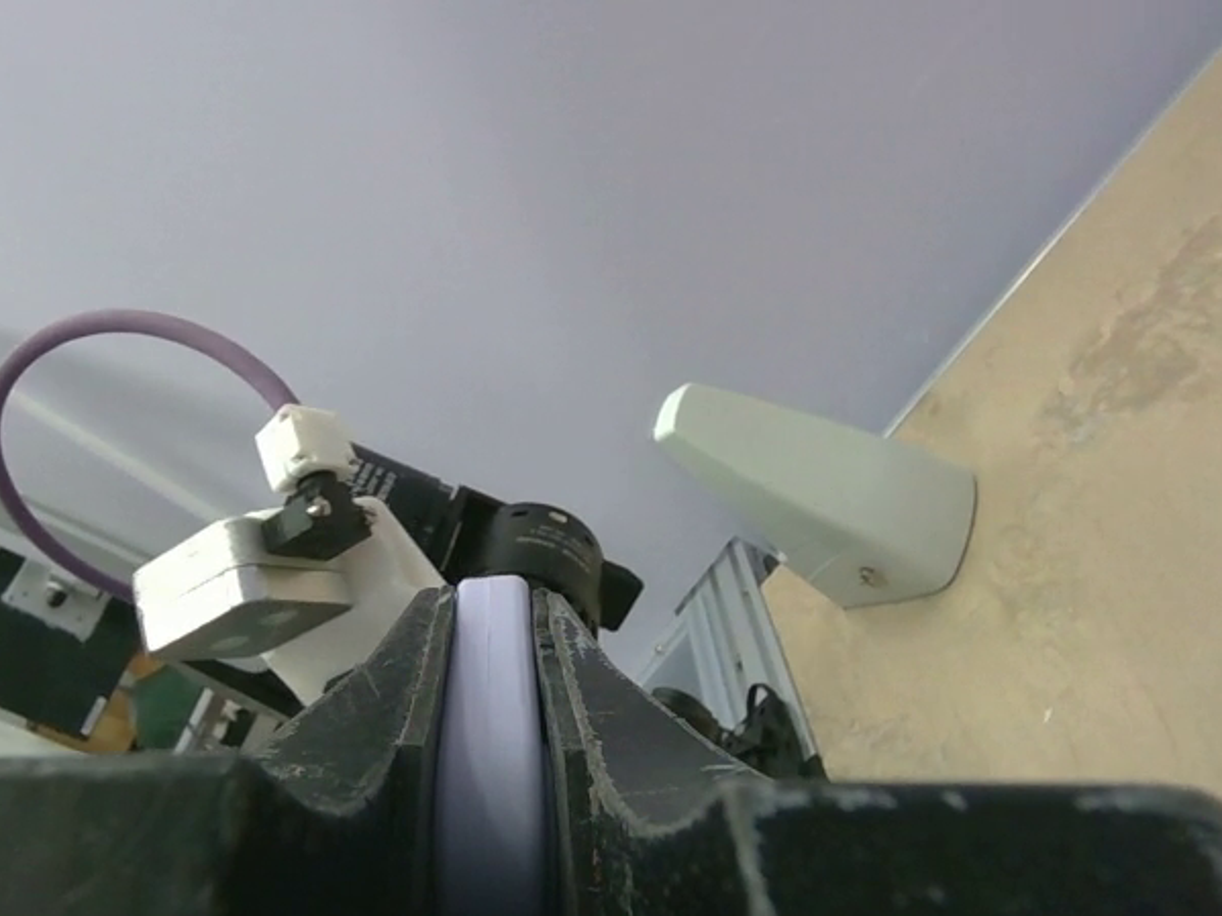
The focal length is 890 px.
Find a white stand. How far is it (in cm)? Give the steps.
Pixel: (857, 500)
Edge pixels: (685, 468), (963, 551)
Size in the image = √((963 - 685)² + (551 - 468)²) = 290 px
Actual size ≈ 18.0 cm
Depth = focal length × actual size / size in the image = 890 × 18.0 / 290 = 55.2 cm
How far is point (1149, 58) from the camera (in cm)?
59.3
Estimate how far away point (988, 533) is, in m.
0.54
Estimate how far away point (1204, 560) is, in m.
0.41
